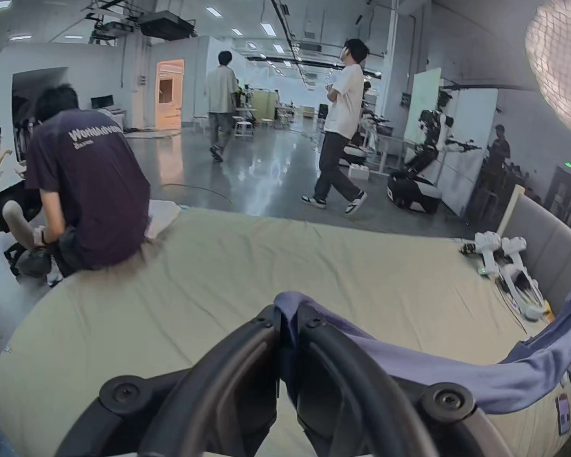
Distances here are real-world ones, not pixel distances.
Measure how far pixel (x=400, y=85) and pixel (x=239, y=68) are from each other.
482cm

Which is farther from the spot the photo was taken from, pixel (x=152, y=365) or pixel (x=381, y=183)?
pixel (x=381, y=183)

What is the depth value of pixel (x=239, y=68)?
567cm

I want the one farther from the camera, pixel (x=450, y=163) or pixel (x=211, y=68).
pixel (x=211, y=68)

How far away from the viewer does pixel (x=400, y=85) sit?
430cm

Is the gap between the camera and pixel (x=181, y=257) smaller than 30cm? (Y/N)
N

